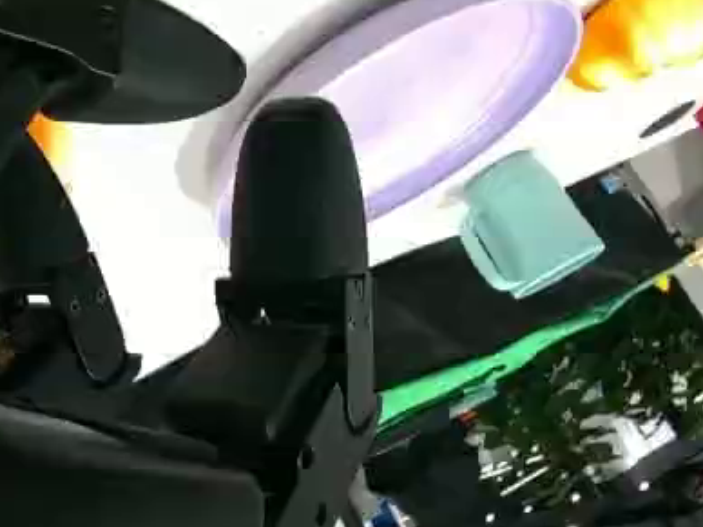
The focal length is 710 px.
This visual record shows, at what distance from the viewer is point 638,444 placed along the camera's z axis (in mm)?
4090

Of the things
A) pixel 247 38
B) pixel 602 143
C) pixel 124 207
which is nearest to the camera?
pixel 247 38

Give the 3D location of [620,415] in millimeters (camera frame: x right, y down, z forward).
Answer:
(1471, 843, 4027)

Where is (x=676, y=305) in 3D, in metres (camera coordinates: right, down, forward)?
(1.556, 0.206, 3.580)

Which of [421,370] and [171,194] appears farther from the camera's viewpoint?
[421,370]

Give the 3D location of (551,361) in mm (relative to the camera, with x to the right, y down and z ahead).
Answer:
(1101, 548, 4048)

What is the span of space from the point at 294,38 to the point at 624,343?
152.90 inches

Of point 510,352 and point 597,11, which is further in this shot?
point 510,352

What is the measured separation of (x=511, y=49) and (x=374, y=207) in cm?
11.8

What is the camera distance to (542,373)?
4.096 m

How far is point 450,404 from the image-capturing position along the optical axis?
1540 mm

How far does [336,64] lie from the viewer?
0.260m

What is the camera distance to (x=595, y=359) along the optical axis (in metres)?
3.955

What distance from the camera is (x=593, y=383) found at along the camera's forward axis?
156.50 inches

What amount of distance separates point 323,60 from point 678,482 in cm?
472.1

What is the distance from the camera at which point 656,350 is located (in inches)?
148.45

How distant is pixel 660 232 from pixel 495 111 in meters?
0.972

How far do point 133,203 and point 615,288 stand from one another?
101.4cm

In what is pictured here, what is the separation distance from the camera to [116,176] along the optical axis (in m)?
0.292

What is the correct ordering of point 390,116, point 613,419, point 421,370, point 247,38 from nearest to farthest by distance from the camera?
1. point 247,38
2. point 390,116
3. point 421,370
4. point 613,419

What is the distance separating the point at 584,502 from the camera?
4555 mm

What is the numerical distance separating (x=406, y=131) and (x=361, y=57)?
14.4 cm

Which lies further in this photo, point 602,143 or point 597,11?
point 602,143
